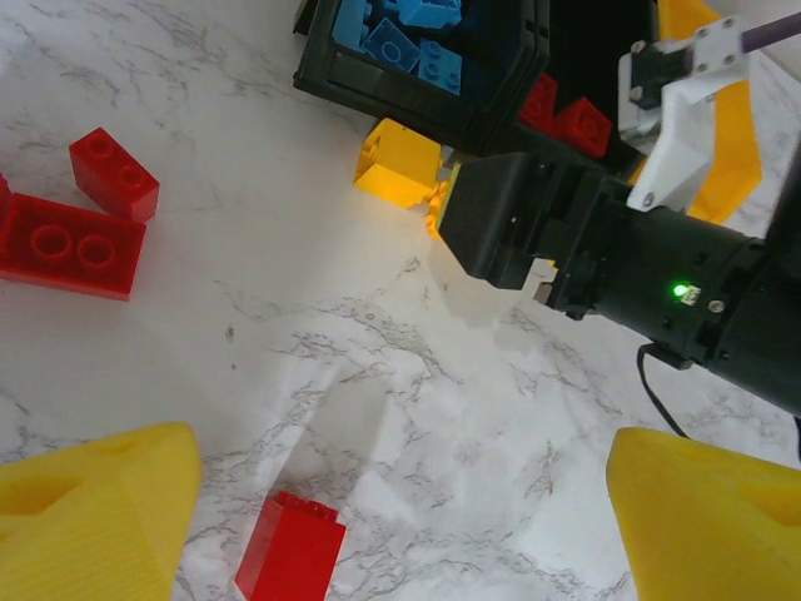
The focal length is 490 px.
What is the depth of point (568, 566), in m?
0.317
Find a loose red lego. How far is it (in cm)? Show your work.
Pixel: (290, 564)
Edge pixels: (250, 541), (333, 568)
Span in pixels = √((333 − 250)² + (568 − 541)²) = 87 px
Physical span ≈ 4.0 cm
Distance from the camera = focal length × physical span / span in pixels = 490 × 4.0 / 87 = 22.5 cm
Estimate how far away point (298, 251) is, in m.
0.269
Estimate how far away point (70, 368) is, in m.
0.209
